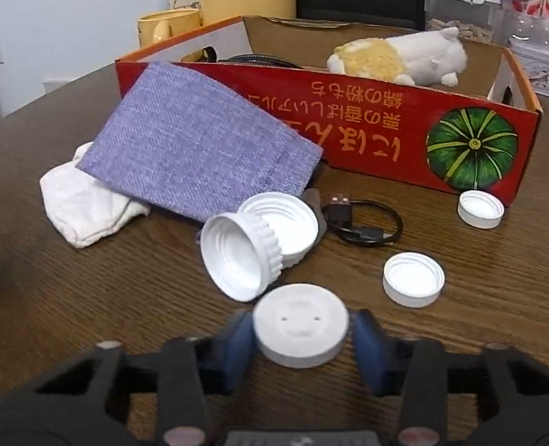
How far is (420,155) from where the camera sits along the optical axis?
9.55 inches

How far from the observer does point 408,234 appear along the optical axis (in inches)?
8.66

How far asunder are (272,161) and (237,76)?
0.071 m

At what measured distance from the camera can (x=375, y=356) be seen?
0.329 ft

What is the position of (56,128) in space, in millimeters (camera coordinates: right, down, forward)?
(-245, -105, 389)

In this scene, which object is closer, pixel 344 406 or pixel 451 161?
pixel 344 406

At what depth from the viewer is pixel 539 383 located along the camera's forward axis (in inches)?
2.65

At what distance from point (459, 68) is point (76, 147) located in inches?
13.88

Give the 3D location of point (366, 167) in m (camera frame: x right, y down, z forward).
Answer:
(0.063, -0.038, 0.266)

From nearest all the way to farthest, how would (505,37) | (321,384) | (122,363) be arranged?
(122,363) → (321,384) → (505,37)

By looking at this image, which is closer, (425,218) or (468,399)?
(468,399)

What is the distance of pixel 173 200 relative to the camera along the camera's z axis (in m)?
0.226

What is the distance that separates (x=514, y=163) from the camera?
215mm

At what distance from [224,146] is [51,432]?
20.8 centimetres

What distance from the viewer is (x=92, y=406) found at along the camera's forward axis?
63 mm

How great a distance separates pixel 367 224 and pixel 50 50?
132.2cm

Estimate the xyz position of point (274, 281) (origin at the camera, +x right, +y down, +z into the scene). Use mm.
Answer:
(0, 26, 177)

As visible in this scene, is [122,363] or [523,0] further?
[523,0]

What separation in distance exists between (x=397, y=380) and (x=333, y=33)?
0.431 metres

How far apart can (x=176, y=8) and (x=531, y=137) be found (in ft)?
1.973

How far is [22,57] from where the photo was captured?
1.190 metres

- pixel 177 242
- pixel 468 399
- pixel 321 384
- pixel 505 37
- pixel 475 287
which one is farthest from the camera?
pixel 505 37

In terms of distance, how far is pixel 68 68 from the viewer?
1.103 meters
